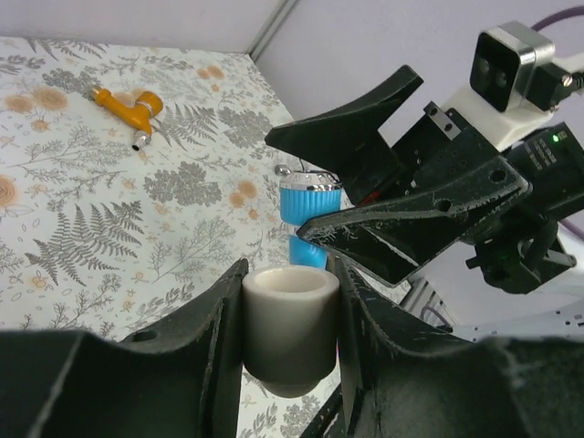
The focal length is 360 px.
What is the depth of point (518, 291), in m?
0.33
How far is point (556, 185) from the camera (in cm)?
26.1
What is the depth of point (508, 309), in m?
0.81
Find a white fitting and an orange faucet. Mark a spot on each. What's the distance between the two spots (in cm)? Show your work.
White fitting: at (290, 301), depth: about 10.8 cm
Orange faucet: at (149, 105), depth: about 57.2 cm
Offset across the image: about 31.6 cm
Depth offset = 57.2 - 10.8 = 46.4 cm
Straight-line distance = sqrt(offset across the image^2 + depth offset^2) = sqrt(31.6^2 + 46.4^2) = 56.1 cm
